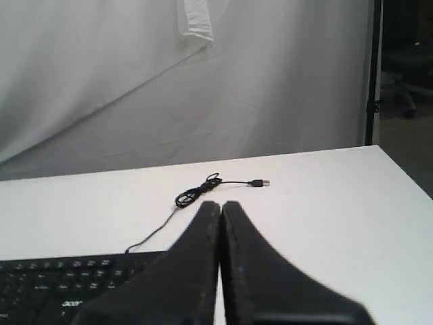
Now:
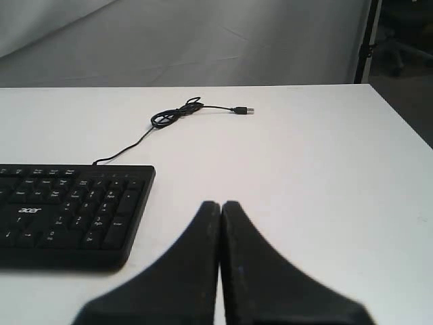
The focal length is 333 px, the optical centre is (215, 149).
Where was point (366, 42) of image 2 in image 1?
[372, 98]
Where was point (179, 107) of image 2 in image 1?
[200, 185]
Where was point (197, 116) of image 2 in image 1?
[218, 192]
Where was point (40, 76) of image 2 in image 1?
[71, 158]
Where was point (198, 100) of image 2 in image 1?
[217, 176]
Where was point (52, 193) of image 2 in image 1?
[91, 285]
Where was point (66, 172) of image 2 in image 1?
[102, 262]
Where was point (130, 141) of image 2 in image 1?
[157, 224]
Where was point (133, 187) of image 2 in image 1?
hidden
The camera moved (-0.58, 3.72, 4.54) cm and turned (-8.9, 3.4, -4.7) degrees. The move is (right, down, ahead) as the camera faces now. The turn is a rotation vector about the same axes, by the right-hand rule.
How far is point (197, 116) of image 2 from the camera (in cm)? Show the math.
Same point in image 1: (218, 192)
Lens distortion: small
Corrected for the turn = (218, 192) rotated by (8.9, -3.4, 4.7) degrees = (197, 139)
Disparity in y = 139 - 116 = 23 px
Pixels from centre = 139 - 149 = -10 px
Depth = (focal length · move down - pixels from centre · move ahead) / disparity = (333 · 3.72 - (-10) · 4.54) / 23 = (1238.76 - (-45.4)) / 23 = 1284.16 / 23 = 55.8 cm
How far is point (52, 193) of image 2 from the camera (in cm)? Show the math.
Same point in image 1: (91, 285)
Lens distortion: small
Corrected for the turn = (91, 285) rotated by (8.9, -3.4, 4.7) degrees = (66, 219)
Disparity in y = 219 - 193 = 26 px
Pixels from centre = 219 - 149 = 70 px
Depth = (focal length · move down - pixels from centre · move ahead) / disparity = (333 · 3.72 - 70 · 4.54) / 26 = (1238.76 - 317.8) / 26 = 920.96 / 26 = 35.4 cm
